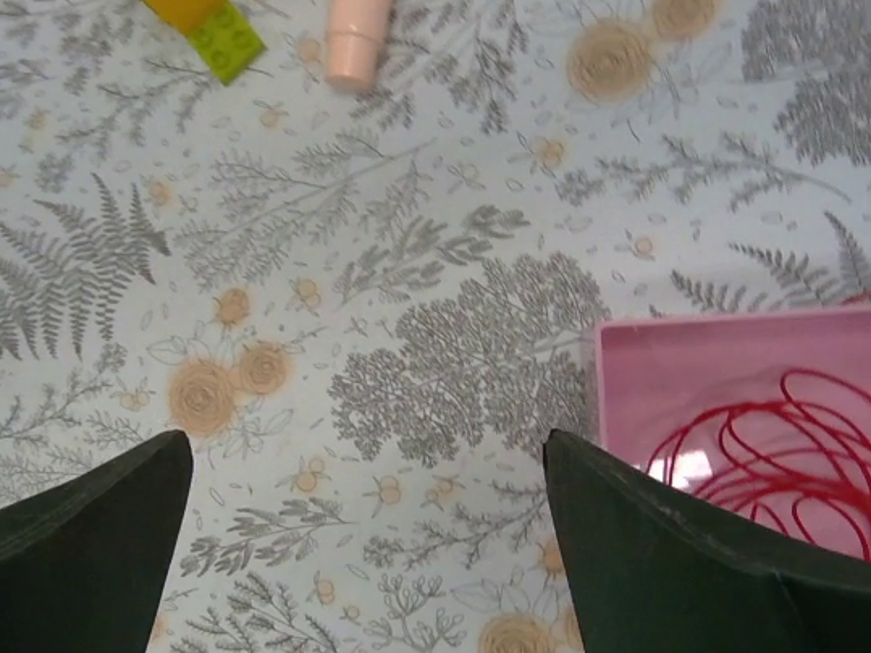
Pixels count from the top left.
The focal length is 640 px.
**the tray at pixel (736, 414) less than 100mm from the end effector fingertips
A. Yes
B. No**
B

